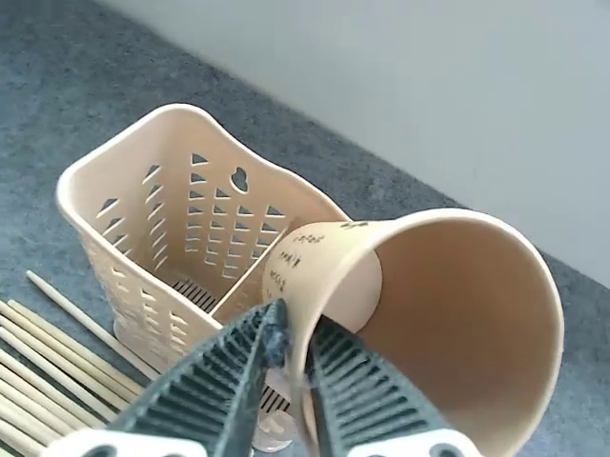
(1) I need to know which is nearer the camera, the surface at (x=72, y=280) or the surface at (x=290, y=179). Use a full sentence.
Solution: Between the surface at (x=290, y=179) and the surface at (x=72, y=280), the nearer to the camera turns out to be the surface at (x=290, y=179).
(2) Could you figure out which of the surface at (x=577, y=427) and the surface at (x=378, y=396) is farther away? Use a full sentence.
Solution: Of the surface at (x=577, y=427) and the surface at (x=378, y=396), the one with the larger depth is the surface at (x=577, y=427).
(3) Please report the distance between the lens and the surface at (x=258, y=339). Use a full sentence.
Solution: The camera is separated from the surface at (x=258, y=339) by 107 millimetres.
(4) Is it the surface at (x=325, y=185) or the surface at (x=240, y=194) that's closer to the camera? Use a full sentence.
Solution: Looking at the surface at (x=325, y=185) and the surface at (x=240, y=194), what sits nearer the lens is the surface at (x=240, y=194).
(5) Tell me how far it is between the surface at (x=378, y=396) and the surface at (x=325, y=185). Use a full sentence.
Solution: The 3D distance between the surface at (x=378, y=396) and the surface at (x=325, y=185) comes to 314 millimetres.
